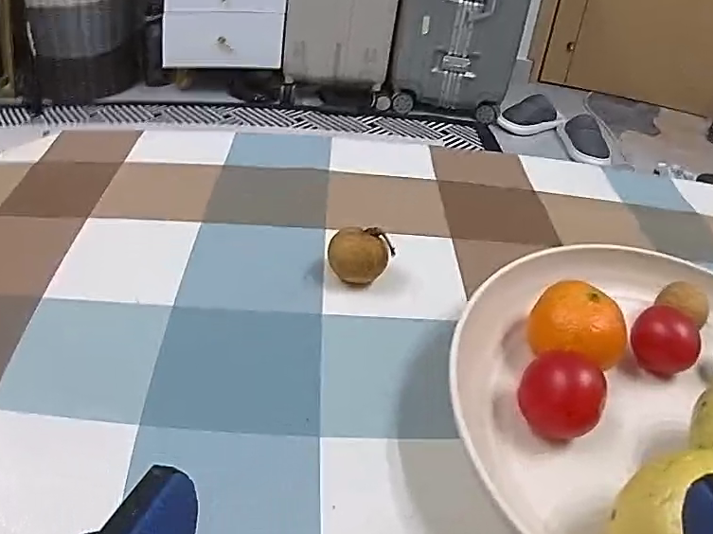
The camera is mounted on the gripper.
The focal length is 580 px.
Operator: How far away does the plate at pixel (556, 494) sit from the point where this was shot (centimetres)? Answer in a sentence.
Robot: The distance from the camera to the plate at pixel (556, 494) is 19.1 cm.
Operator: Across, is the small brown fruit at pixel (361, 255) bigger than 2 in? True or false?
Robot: False.
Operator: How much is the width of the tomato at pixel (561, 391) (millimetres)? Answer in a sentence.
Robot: Edge to edge, the tomato at pixel (561, 391) spans 31 mm.
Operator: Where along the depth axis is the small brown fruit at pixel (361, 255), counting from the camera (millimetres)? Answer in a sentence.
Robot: From where the picture was taken, the small brown fruit at pixel (361, 255) is about 251 mm away.
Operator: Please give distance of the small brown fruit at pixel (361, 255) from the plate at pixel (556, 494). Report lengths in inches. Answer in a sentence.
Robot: As the crow flies, the small brown fruit at pixel (361, 255) to the plate at pixel (556, 494) is 5.1 in.
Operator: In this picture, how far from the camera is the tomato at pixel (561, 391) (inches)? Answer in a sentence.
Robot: The camera is separated from the tomato at pixel (561, 391) by 7.7 in.
